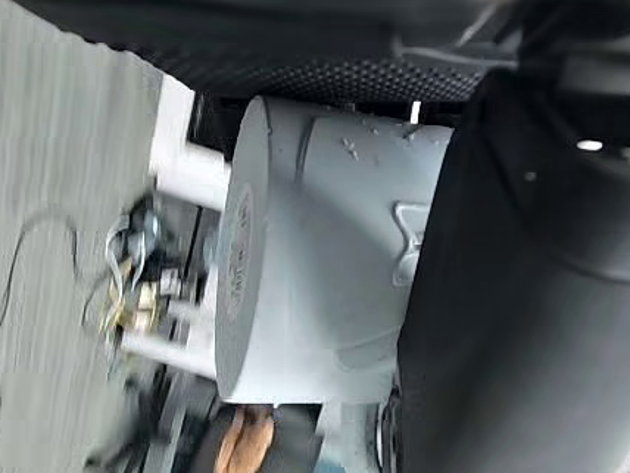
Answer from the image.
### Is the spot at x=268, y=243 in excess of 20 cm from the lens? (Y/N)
N

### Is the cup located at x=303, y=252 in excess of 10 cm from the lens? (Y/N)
N

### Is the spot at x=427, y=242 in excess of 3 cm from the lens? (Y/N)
Y

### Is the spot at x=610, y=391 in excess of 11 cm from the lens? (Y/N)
N

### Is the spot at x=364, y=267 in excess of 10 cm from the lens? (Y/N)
N

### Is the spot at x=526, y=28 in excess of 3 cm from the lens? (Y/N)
Y

